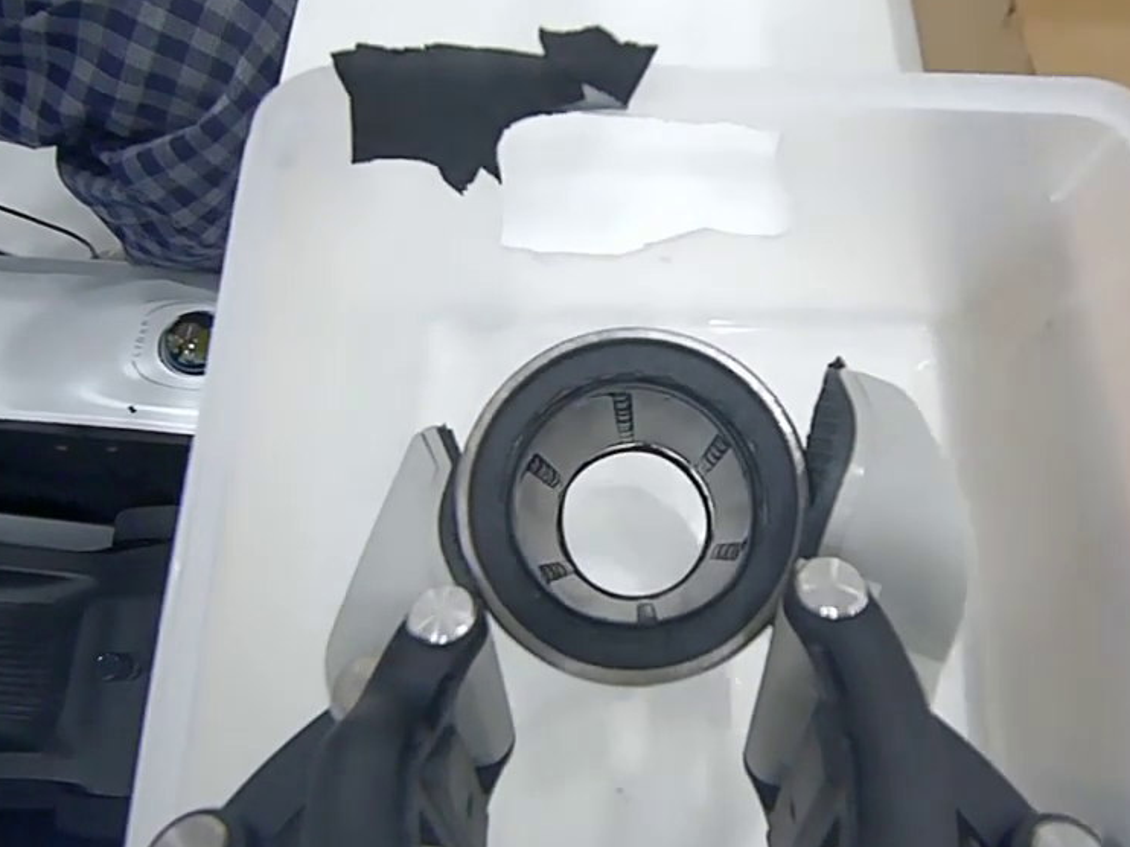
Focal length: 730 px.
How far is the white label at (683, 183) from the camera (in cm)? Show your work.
Real span ≈ 6.9 cm
Endpoints: (501, 183), (783, 183)
Span in the image = 783 - 501 = 282 px
Depth = focal length · real span / span in the image = 730 · 6.9 / 282 = 17.9 cm
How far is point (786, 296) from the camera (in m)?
0.232
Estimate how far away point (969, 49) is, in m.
0.227
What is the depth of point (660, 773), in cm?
20.2
